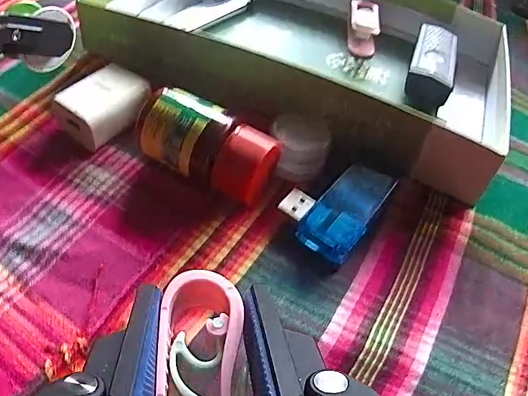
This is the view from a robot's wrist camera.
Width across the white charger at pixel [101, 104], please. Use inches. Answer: 1.9in
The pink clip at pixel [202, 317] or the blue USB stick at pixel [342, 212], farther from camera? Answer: the blue USB stick
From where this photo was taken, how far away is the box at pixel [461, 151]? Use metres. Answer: 0.167m
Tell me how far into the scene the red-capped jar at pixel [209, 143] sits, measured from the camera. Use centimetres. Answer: 17.2cm
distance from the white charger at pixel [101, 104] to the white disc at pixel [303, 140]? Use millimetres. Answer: 93mm
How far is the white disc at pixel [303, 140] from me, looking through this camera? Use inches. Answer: 7.3in
